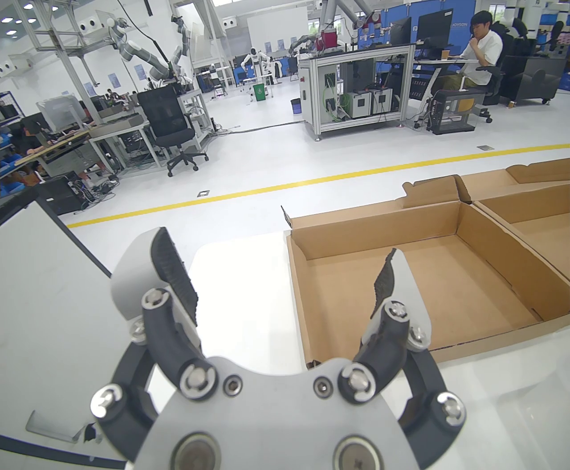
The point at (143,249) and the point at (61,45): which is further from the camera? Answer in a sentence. Of the point at (143,249) and the point at (61,45), the one with the larger depth is the point at (61,45).
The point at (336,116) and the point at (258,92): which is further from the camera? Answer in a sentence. Of the point at (336,116) and the point at (258,92), the one with the larger depth is the point at (258,92).
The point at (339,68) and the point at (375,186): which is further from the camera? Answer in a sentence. Of the point at (339,68) and the point at (375,186), the one with the larger depth is the point at (339,68).
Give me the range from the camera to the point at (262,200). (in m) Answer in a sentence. The range from the camera to the point at (262,200) is 1.97m.
